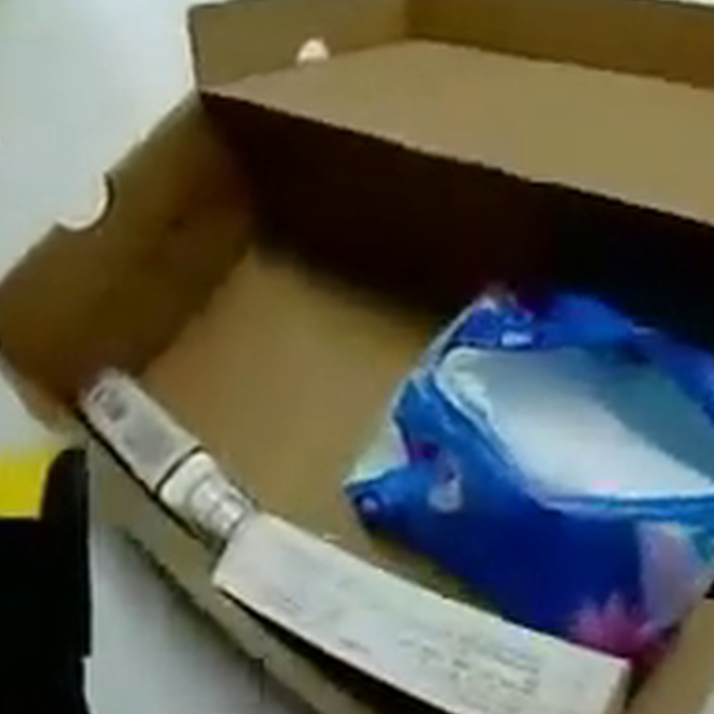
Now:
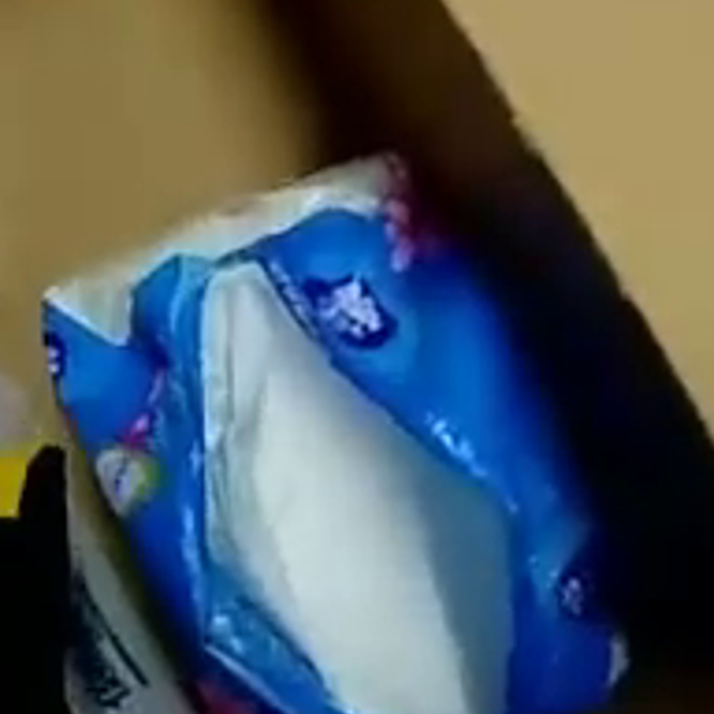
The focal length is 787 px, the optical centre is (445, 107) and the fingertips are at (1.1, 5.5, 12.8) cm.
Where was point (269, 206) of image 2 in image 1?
[442, 332]
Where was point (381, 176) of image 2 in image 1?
[492, 289]
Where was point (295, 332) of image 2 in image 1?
[496, 360]
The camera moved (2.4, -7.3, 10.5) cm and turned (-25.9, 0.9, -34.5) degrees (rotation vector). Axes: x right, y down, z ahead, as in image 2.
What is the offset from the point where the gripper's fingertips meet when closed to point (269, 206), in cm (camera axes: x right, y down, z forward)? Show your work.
Same point in image 1: (442, 332)
Lens distortion: small
With the camera's turn undone = (442, 332) rotated by (25.9, -0.9, 34.5) degrees = (410, -54)
Shift in y = -54 - 206 = -260 px
Pixels from centre = -54 - 107 = -161 px
Depth = (focal length × move down - pixels from centre × move ahead) / shift = (787 × (-7.3) - (-161) × 10.5) / (-260) = (-5745.1 - (-1690.5)) / (-260) = -4054.6 / (-260) = 15.6 cm
Right of the camera = (x - centre x) × depth / focal length = (269 - 445) × 15.6 / 787 = -3.5 cm
Down from the camera = (y - centre y) × depth / focal length = (206 - 107) × 15.6 / 787 = 2.0 cm
From the fingertips = (right, down, depth) - fingertips = (-3.5, 2.0, 15.6) - (1.1, 5.5, 12.8) = (-4.6, -3.5, 2.8) cm
Between the fingers? no
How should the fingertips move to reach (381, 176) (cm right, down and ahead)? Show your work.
Same point in image 1: (492, 289)
Lens distortion: small
With the camera's turn undone = (492, 289) rotated by (25.9, -0.9, 34.5) degrees = (475, -60)
Shift in y = -60 - 176 = -236 px
Pixels from centre = -60 - 107 = -167 px
Depth = (focal length × move down - pixels from centre × move ahead) / shift = (787 × (-7.3) - (-167) × 10.5) / (-236) = (-5745.1 - (-1753.5)) / (-236) = -3991.6 / (-236) = 16.9 cm
Right of the camera = (x - centre x) × depth / focal length = (381 - 445) × 16.9 / 787 = -1.4 cm
Down from the camera = (y - centre y) × depth / focal length = (176 - 107) × 16.9 / 787 = 1.5 cm
From the fingertips = (right, down, depth) - fingertips = (-1.4, 1.5, 16.9) - (1.1, 5.5, 12.8) = (-2.5, -4.0, 4.1) cm
Between the fingers? no
